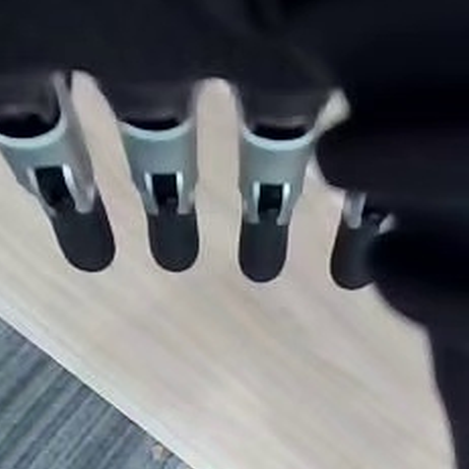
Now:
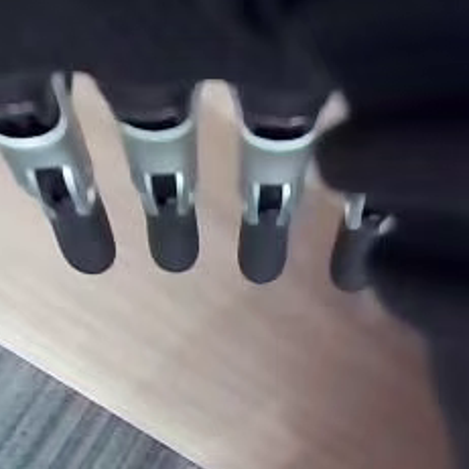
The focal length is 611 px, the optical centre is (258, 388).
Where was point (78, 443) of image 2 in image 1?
[45, 408]
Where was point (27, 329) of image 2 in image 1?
[6, 289]
